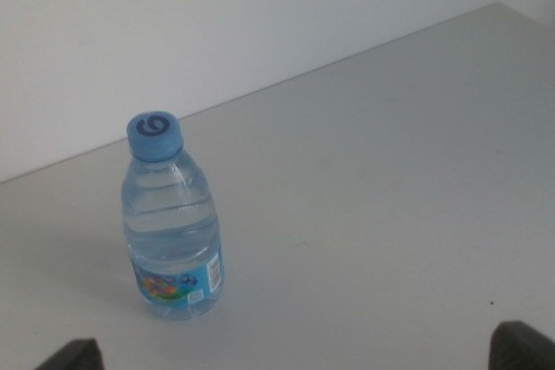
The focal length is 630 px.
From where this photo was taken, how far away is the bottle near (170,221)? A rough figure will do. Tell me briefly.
Along the camera's viewing axis, the bottle near (170,221) is 0.40 meters out.
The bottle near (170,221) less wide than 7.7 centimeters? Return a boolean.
True
